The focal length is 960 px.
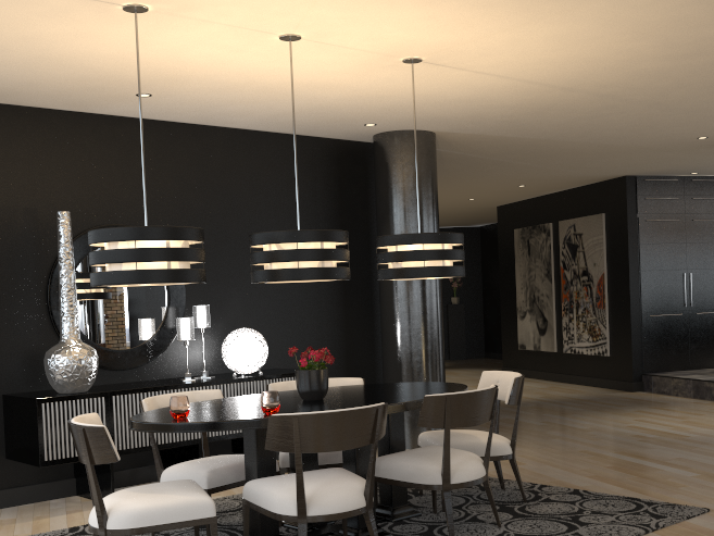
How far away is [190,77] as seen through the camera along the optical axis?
20.2ft

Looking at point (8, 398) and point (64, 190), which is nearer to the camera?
point (8, 398)

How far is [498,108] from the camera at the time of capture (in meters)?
7.43

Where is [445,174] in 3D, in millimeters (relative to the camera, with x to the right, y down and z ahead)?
(1037, -1092, 11306)

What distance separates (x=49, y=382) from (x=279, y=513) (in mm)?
2670

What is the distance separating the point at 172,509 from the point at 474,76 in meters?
3.49

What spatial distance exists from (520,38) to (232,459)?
2.86 meters

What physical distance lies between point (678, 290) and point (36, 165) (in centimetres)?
831

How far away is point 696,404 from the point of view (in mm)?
10290

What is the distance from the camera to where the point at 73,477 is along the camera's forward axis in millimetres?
6868

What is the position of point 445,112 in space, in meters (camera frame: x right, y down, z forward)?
(0.69, -1.21, 7.54)

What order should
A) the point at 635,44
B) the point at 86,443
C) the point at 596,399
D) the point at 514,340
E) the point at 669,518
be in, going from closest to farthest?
the point at 86,443, the point at 669,518, the point at 635,44, the point at 596,399, the point at 514,340

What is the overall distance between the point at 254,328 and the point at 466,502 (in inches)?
108

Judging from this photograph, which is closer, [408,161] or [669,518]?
[669,518]

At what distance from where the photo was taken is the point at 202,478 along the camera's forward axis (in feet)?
16.6

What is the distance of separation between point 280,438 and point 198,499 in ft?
1.55

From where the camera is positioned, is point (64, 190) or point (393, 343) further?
point (393, 343)

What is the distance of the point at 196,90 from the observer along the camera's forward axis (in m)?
6.53

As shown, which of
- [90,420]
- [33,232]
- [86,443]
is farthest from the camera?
[33,232]

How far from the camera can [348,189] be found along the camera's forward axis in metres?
8.63

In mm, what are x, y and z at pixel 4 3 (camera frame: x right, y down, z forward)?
(-1619, -1212, 4615)

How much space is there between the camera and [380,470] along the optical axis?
16.9 feet

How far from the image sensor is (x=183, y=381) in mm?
7062
